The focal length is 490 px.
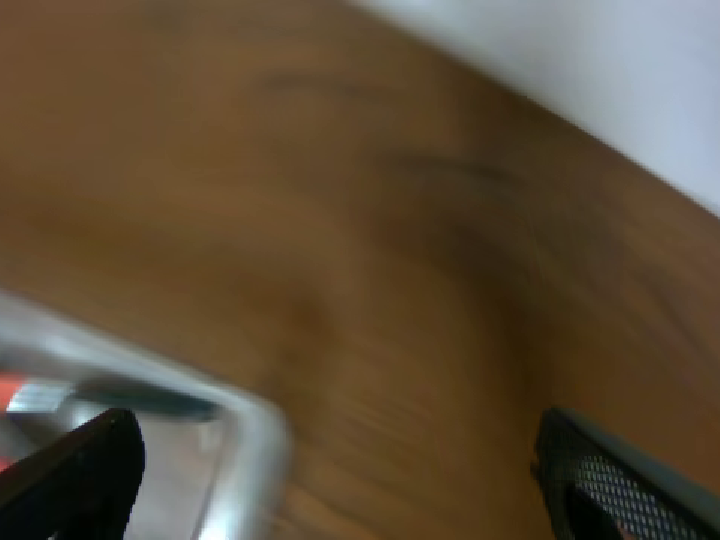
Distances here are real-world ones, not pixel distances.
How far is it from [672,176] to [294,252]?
30.8cm

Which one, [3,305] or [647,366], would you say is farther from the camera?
[647,366]

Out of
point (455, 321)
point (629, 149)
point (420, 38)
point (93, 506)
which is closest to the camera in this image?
point (93, 506)

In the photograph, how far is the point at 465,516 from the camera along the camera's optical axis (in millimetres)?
327

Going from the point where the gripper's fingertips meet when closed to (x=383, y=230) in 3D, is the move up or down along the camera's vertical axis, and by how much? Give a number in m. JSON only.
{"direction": "up", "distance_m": 0.062}

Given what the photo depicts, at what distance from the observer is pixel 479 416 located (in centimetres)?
33.9

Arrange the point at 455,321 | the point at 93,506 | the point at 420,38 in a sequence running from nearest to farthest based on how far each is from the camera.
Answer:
the point at 93,506 → the point at 455,321 → the point at 420,38

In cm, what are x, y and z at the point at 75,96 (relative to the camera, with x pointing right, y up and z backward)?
(-18.5, 11.3, -30.3)

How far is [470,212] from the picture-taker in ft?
1.176

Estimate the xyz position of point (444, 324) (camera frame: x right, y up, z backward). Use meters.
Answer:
(0.058, -0.038, -0.342)

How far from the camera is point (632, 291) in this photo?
38.1 cm

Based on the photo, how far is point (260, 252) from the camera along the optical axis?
318 millimetres

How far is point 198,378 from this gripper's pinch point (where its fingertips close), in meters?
0.226

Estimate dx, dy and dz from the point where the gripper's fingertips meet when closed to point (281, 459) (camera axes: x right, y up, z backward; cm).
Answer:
(-4.4, -8.5, -20.8)

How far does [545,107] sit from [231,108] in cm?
23.9

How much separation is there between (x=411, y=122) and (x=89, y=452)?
32.5 centimetres

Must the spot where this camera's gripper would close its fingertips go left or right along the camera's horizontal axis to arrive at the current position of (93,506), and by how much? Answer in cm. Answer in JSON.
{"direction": "left", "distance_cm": 3.8}

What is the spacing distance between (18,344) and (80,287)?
4.7cm

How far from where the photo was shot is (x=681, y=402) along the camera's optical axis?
1.241 feet

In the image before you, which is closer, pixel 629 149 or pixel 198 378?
pixel 198 378

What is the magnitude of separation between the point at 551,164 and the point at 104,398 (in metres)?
0.352

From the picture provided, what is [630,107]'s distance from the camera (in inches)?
15.01

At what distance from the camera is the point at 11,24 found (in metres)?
0.299

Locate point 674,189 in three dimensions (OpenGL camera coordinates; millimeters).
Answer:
(251, 64, -403)

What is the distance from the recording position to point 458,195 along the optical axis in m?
0.358

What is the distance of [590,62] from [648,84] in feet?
0.153

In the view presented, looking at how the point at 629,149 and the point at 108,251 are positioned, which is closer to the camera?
the point at 108,251
